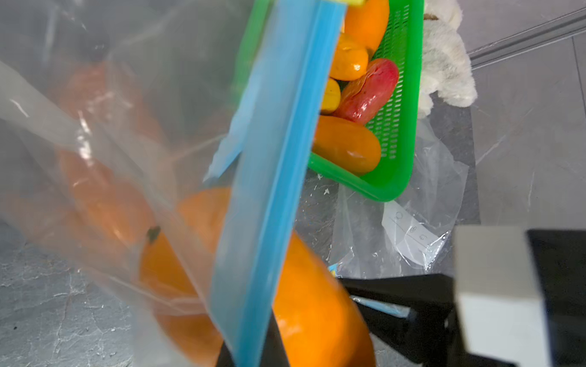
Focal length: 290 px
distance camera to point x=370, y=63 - 41.6 centimetres
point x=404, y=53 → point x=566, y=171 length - 51.1 centimetres
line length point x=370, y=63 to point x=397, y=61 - 6.3 centimetres
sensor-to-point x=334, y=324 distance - 14.1 centimetres
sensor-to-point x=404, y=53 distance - 44.6 centimetres
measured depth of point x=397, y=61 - 45.2 centimetres
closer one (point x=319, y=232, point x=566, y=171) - point x=319, y=232
